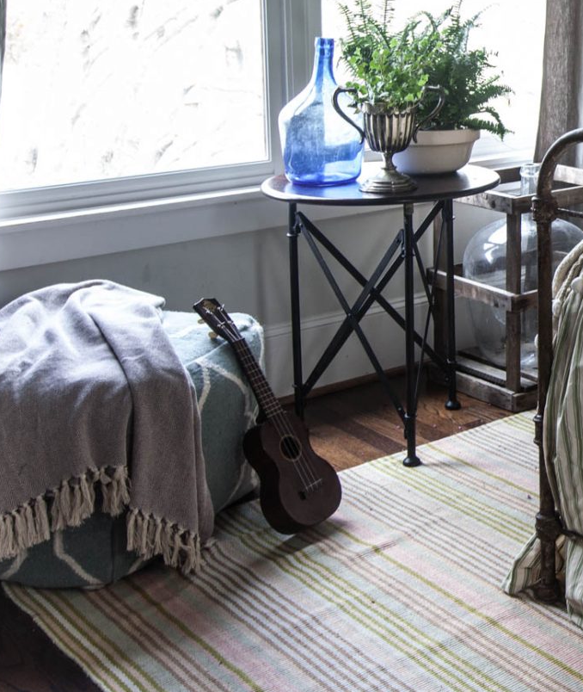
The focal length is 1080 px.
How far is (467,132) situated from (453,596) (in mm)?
1163

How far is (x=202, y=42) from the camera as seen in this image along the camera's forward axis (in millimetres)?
2773

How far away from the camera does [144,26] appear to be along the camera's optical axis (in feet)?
8.77

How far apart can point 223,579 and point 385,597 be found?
33cm

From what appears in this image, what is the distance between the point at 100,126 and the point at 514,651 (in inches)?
62.3

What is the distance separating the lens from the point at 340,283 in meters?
3.11

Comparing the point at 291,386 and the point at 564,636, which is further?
the point at 291,386

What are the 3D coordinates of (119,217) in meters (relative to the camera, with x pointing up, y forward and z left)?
(0.32, 2.66, 0.42)

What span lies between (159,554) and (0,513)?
0.37 metres

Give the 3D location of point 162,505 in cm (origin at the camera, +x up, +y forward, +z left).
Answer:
(-31, 211, 25)

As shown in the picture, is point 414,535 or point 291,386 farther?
point 291,386

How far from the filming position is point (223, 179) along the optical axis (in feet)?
9.42

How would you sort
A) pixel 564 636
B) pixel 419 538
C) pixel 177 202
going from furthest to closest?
pixel 177 202
pixel 419 538
pixel 564 636

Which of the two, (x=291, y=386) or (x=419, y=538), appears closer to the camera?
(x=419, y=538)

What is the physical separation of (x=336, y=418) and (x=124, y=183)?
2.78 feet

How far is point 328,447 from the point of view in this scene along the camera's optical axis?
2.78 m

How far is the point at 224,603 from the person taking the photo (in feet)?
6.82

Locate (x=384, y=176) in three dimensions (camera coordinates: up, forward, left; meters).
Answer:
(0.38, 2.47, -0.21)

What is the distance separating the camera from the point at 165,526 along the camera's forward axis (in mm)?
2123

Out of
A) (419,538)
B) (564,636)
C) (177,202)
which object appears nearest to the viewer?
(564,636)

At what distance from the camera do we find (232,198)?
111 inches

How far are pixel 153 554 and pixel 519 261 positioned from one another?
1287mm

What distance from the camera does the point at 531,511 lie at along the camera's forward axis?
2.37 metres
